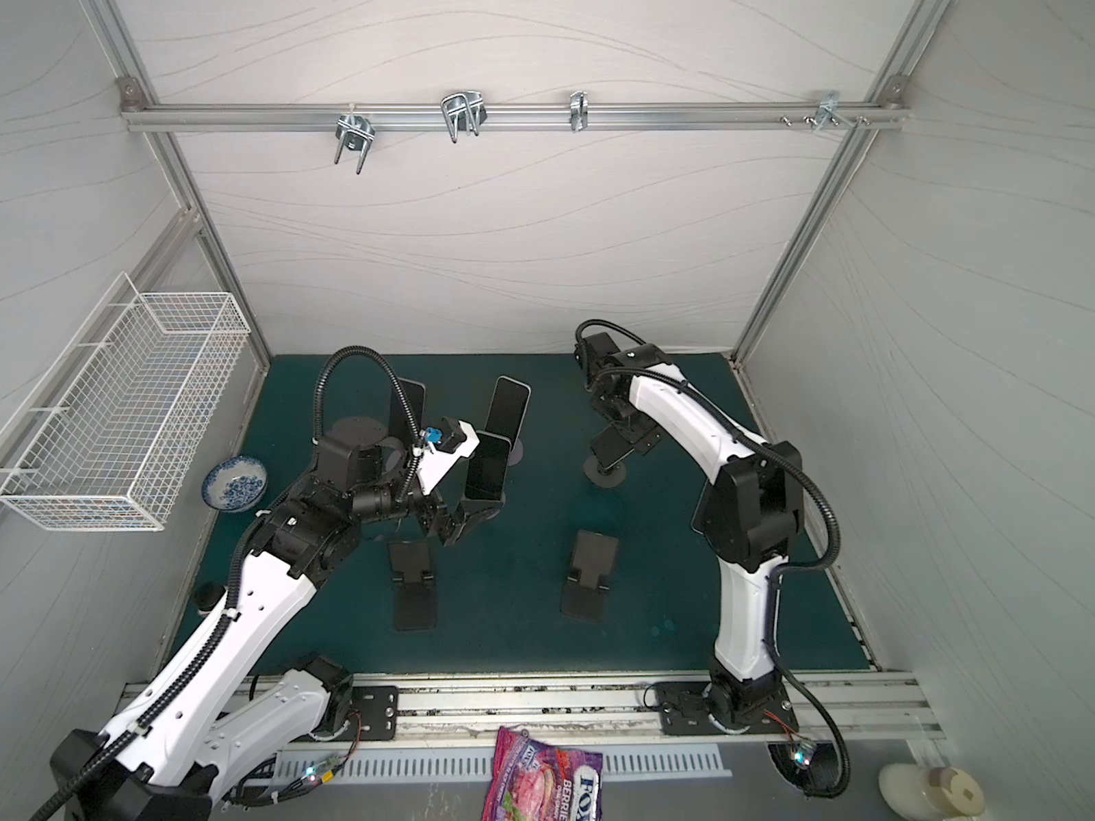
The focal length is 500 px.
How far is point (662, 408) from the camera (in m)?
0.636
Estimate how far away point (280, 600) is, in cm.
45.9
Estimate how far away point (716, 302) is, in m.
1.171
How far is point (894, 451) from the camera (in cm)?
80.7
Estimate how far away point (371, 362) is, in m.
0.539
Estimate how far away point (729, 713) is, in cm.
67.3
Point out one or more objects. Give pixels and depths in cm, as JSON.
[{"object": "back right round stand", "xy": [610, 477], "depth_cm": 103.1}, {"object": "back left phone", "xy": [405, 408], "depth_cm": 55.2}, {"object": "blue white ceramic bowl", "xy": [245, 479], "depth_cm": 99.8}, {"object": "aluminium base rail", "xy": [599, 708], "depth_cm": 76.9}, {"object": "back centre phone", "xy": [510, 399], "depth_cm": 97.2}]
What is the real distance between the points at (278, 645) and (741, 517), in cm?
48.6
